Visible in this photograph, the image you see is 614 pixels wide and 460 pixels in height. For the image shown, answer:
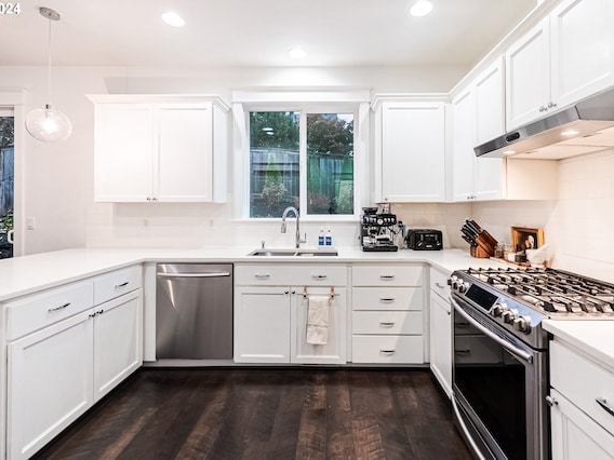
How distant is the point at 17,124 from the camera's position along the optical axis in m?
3.41

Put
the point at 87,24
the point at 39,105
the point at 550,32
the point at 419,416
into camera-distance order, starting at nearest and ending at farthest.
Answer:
1. the point at 550,32
2. the point at 419,416
3. the point at 87,24
4. the point at 39,105

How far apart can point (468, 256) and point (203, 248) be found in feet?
7.88

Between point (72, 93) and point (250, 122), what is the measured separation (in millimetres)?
1732

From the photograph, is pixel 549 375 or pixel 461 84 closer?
pixel 549 375

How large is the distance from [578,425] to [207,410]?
76.2 inches

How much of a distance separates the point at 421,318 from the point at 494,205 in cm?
116

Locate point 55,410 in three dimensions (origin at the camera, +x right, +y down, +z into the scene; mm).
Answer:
(-1326, 957, 1840)

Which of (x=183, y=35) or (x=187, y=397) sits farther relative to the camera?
(x=183, y=35)

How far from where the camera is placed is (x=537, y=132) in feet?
4.68

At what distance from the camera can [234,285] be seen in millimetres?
2679

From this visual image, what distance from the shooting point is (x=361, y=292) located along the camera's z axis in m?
2.64

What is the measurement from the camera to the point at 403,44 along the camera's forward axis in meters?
2.88

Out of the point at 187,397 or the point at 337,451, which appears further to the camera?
the point at 187,397

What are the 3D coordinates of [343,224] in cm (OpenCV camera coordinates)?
(36, -6, 334)

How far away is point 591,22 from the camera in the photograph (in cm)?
134

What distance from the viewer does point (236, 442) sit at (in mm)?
1865

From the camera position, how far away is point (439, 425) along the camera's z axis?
1968mm

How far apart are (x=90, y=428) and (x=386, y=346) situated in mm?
1985

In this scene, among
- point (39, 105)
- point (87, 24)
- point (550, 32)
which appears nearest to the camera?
point (550, 32)

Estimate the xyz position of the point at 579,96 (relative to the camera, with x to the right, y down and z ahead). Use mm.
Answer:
(1156, -565, 1398)

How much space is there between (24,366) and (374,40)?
3143 mm

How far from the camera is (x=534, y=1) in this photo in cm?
232
